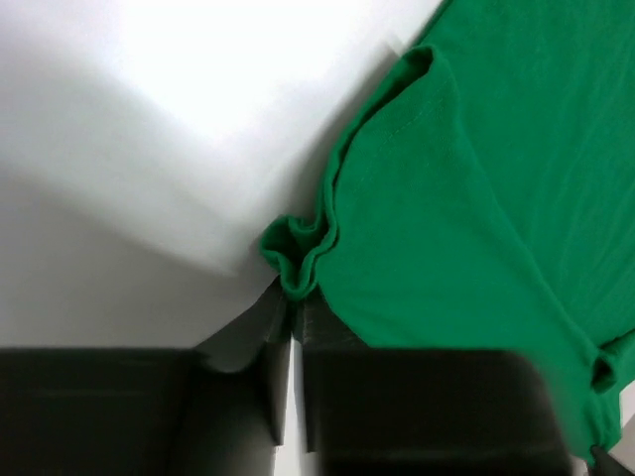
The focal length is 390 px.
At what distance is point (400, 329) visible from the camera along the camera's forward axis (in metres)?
0.19

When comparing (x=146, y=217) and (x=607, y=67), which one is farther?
(x=607, y=67)

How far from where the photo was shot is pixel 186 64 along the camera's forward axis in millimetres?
102

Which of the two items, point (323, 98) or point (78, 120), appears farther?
point (323, 98)

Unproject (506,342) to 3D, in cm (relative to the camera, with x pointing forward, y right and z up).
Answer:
(24.8, 12.6, -6.5)

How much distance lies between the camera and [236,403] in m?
0.05

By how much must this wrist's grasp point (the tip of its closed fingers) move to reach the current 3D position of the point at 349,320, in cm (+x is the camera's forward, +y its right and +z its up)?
(2.5, 2.3, -1.9)

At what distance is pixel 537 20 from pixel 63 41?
0.17m

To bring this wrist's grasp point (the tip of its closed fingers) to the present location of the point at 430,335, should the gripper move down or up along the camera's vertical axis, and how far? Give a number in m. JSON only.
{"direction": "down", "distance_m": 0.033}

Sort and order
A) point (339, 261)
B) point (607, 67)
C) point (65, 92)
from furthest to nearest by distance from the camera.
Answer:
point (607, 67), point (339, 261), point (65, 92)

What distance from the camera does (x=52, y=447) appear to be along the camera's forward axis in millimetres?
29

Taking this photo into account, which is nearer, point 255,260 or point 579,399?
point 255,260

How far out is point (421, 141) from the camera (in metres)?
0.16

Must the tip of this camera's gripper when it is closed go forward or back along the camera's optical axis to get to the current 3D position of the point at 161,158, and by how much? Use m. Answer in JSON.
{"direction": "back", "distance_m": 0.040}

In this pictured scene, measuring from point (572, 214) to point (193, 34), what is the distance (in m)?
0.23

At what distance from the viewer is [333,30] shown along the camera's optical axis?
11.7 centimetres

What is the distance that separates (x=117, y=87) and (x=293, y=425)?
0.09 meters

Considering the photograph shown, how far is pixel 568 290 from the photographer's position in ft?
0.87

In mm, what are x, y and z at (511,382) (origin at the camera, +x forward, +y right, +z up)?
(31, 16, -11)

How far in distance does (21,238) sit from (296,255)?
0.08m

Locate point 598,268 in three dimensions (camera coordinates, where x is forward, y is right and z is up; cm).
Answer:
(27.1, 20.3, -1.9)

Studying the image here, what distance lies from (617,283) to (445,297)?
0.606 ft

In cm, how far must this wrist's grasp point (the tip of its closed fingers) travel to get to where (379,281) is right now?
4.3

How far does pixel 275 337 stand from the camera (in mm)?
88

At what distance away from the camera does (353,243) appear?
16.0cm

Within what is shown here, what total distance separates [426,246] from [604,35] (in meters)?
0.13

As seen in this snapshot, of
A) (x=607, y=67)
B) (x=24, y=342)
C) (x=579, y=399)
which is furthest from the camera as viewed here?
(x=579, y=399)
